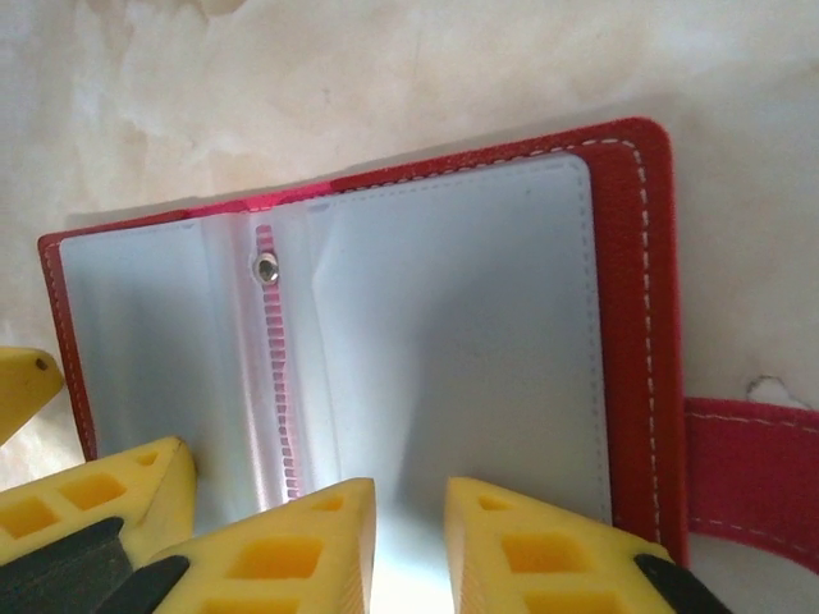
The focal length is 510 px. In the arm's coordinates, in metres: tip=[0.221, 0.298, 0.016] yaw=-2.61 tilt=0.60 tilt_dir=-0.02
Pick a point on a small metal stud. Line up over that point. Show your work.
Small metal stud: pixel (265, 269)
Going straight down, the gripper lands at: (426, 490)
Offset right in the image ~ -0.038 m
Offset up in the image ~ 0.042 m
Image right, in the arm's axes = (cos(yaw), sin(yaw)) = (cos(-2.61), sin(-2.61)) = (-0.862, -0.507)
Image up, in the arm's axes = (-sin(yaw), cos(yaw)) = (0.507, -0.862)
Move = offset right * image right + offset up * image up = -0.038 * (-0.862, -0.507) + 0.042 * (0.507, -0.862) = (0.054, -0.017) m
Target = tip + move = (0.221, 0.298) + (0.054, -0.017) = (0.275, 0.281) m
Distance to move = sqrt(0.054**2 + (-0.017)**2) = 0.057 m
Lined up before the move (within 0.02 m)? 0.057 >= 0.02, so no
